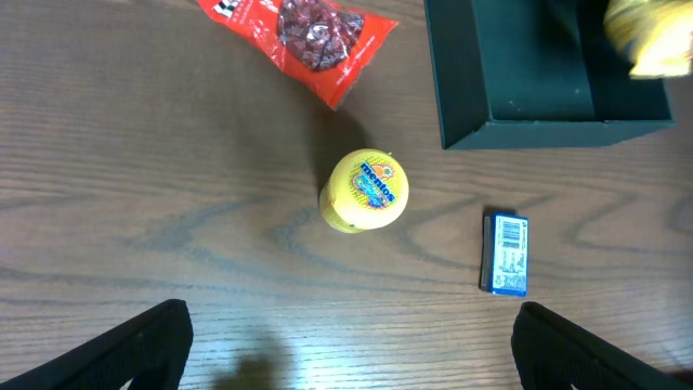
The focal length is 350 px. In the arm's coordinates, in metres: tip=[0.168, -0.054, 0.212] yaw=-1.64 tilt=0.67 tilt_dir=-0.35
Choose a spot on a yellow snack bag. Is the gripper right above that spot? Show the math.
Yellow snack bag: at (648, 25)
Spot straight below the gripper: (294, 277)
Offset right in the picture ~ 0.236 m
Offset up in the picture ~ 0.182 m
Picture right, in the arm's axes = (cos(yaw), sin(yaw)) = (cos(-1.64), sin(-1.64)) = (-0.069, -0.998)
Picture up, in the arm's axes = (-sin(yaw), cos(yaw)) = (0.998, -0.069)
Move = offset right * picture right + offset up * picture up = 0.236 * (-0.069, -0.998) + 0.182 * (0.998, -0.069) = (0.165, -0.248) m
New position = tip + move = (0.168, -0.054) + (0.165, -0.248) = (0.333, -0.302) m
Length of the move = sqrt(0.165**2 + (-0.248)**2) = 0.298 m
Lined up (within 0.02 m)? 0.298 >= 0.02, so no
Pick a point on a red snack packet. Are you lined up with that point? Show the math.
Red snack packet: at (321, 39)
Spot straight below the gripper: (294, 277)
Offset right in the picture ~ 0.014 m
Offset up in the picture ~ 0.213 m
Picture right, in the arm's axes = (cos(yaw), sin(yaw)) = (cos(-1.64), sin(-1.64)) = (-0.069, -0.998)
Picture up, in the arm's axes = (-sin(yaw), cos(yaw)) = (0.998, -0.069)
Move = offset right * picture right + offset up * picture up = 0.014 * (-0.069, -0.998) + 0.213 * (0.998, -0.069) = (0.212, -0.029) m
New position = tip + move = (0.168, -0.054) + (0.212, -0.029) = (0.380, -0.083) m
Length of the move = sqrt(0.212**2 + (-0.029)**2) = 0.214 m
Lined up (within 0.02 m)? 0.214 >= 0.02, so no
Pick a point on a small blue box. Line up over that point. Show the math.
Small blue box: at (506, 226)
Spot straight below the gripper: (294, 277)
Offset right in the picture ~ 0.196 m
Offset up in the picture ~ 0.047 m
Picture right, in the arm's axes = (cos(yaw), sin(yaw)) = (cos(-1.64), sin(-1.64)) = (-0.069, -0.998)
Picture up, in the arm's axes = (-sin(yaw), cos(yaw)) = (0.998, -0.069)
Move = offset right * picture right + offset up * picture up = 0.196 * (-0.069, -0.998) + 0.047 * (0.998, -0.069) = (0.033, -0.199) m
New position = tip + move = (0.168, -0.054) + (0.033, -0.199) = (0.201, -0.253) m
Length of the move = sqrt(0.033**2 + (-0.199)**2) = 0.202 m
Lined up already (within 0.02 m)? 0.202 >= 0.02, so no
